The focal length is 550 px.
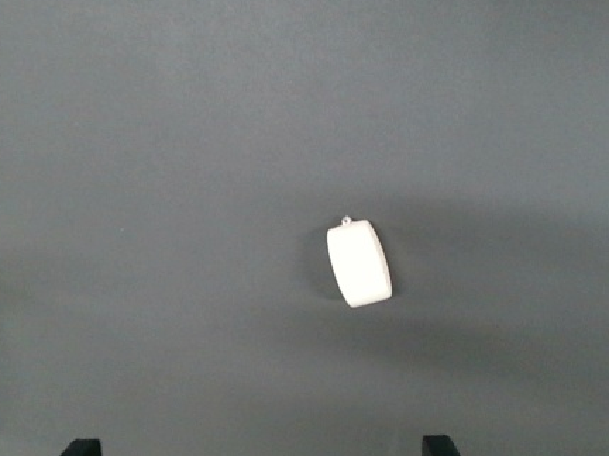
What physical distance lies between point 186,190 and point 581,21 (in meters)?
0.300

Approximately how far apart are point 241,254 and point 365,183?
4.38 inches

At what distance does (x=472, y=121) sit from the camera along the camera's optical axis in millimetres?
395

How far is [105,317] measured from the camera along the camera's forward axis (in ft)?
1.495

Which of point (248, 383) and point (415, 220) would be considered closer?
point (415, 220)

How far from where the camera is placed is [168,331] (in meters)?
0.454

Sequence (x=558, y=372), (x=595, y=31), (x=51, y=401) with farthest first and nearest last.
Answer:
(x=51, y=401), (x=558, y=372), (x=595, y=31)

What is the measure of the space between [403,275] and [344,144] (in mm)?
112

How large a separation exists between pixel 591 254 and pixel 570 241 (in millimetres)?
20

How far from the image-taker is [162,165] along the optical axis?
0.419m

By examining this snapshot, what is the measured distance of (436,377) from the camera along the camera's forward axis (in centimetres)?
44.7

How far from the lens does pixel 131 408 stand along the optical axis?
0.477m

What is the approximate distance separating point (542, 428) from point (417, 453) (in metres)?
0.107

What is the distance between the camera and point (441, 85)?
0.390 meters

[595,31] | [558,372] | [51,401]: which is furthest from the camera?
[51,401]

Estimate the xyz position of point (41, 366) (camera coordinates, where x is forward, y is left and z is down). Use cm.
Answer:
(47.2, 23.3, 12.3)

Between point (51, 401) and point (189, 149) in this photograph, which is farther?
point (51, 401)

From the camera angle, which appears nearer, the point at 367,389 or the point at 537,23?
the point at 537,23

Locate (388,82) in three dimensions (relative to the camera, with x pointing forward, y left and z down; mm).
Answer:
(392, -59, -102)

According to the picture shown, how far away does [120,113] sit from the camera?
1.350 feet

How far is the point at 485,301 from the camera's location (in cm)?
42.7

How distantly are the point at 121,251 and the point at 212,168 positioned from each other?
103 millimetres

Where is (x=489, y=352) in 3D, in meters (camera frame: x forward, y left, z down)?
(0.438, -0.150, 0.101)
